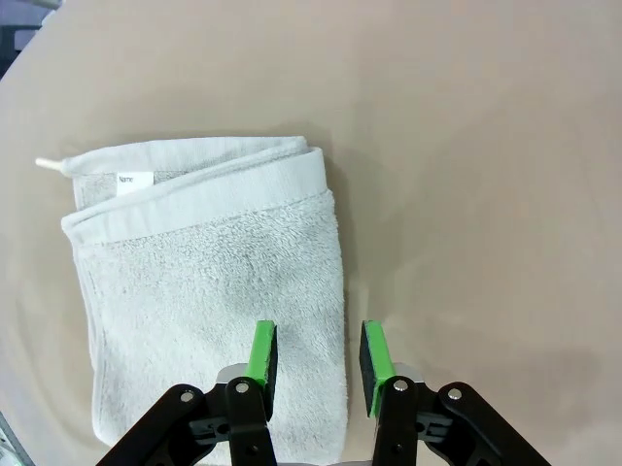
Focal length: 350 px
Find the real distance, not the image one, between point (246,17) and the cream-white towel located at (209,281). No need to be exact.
14 centimetres
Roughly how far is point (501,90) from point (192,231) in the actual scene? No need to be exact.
16 centimetres
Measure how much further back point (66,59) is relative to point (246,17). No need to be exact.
4 centimetres
